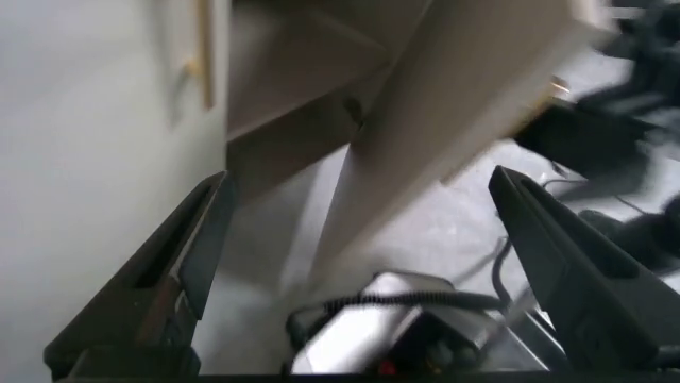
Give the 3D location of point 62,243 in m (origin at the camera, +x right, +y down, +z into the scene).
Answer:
(-0.294, 0.051, 0.368)

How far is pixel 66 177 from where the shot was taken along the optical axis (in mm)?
298

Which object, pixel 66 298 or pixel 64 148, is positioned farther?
pixel 66 298

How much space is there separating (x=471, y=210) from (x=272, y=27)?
0.799 m

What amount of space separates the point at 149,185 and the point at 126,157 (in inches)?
2.93

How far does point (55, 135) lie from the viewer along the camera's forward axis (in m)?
0.255

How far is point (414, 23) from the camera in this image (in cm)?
56.0

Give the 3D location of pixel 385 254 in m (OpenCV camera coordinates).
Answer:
(0.126, 0.156, 0.908)

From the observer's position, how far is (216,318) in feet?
2.368

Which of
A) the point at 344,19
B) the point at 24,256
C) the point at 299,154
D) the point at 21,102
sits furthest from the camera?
the point at 299,154

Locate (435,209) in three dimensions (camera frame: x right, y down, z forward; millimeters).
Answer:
(291, 41, 1028)

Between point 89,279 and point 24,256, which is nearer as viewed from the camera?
point 24,256

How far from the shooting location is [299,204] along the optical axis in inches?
35.04

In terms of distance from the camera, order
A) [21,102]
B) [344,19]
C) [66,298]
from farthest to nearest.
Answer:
1. [344,19]
2. [66,298]
3. [21,102]

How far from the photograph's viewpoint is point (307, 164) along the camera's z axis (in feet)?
2.638

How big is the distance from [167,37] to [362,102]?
0.518m

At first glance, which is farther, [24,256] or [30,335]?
[30,335]

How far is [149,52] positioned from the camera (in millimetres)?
257

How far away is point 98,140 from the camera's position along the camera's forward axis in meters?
0.291

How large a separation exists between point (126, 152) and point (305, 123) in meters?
0.545

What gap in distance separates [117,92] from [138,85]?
17 mm

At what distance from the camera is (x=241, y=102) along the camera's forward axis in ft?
1.598

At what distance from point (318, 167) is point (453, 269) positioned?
0.470m
